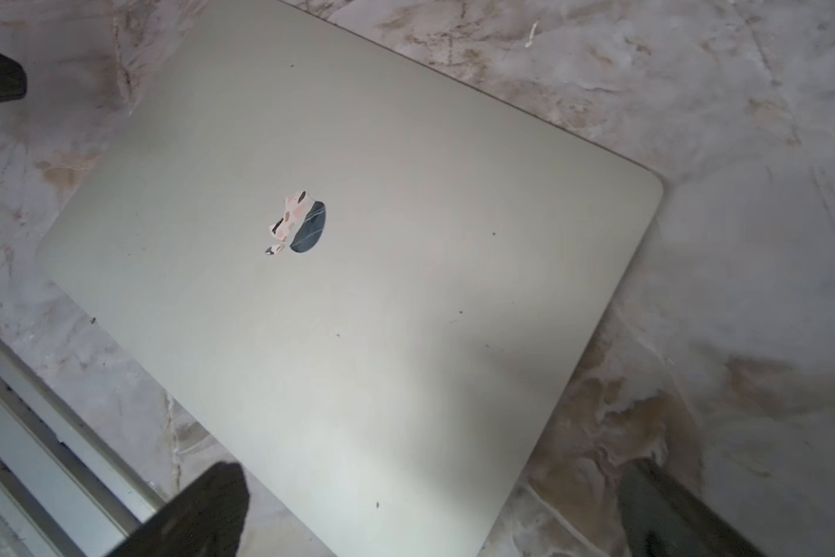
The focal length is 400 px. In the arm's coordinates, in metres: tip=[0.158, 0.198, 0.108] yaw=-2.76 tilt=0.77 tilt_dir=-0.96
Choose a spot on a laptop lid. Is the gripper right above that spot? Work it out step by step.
Laptop lid: at (428, 246)
Going straight down, the gripper lands at: (479, 432)
Offset right in the picture ≈ -0.025 m
Offset up in the picture ≈ 0.083 m
Picture right, in the arm's axes = (cos(yaw), sin(yaw)) = (cos(-2.76), sin(-2.76)) = (-0.928, -0.372)
Picture up, in the arm's axes = (-sin(yaw), cos(yaw)) = (0.372, -0.928)
Move = offset right × picture right + offset up × picture up = -0.025 × (-0.928, -0.372) + 0.083 × (0.372, -0.928) = (0.054, -0.068) m
New position = tip + move = (0.158, 0.198) + (0.054, -0.068) = (0.212, 0.130) m
Length of the move = √(0.054² + (-0.068)²) = 0.087 m
Lined up (within 0.02 m)? 0.087 ≥ 0.02, so no
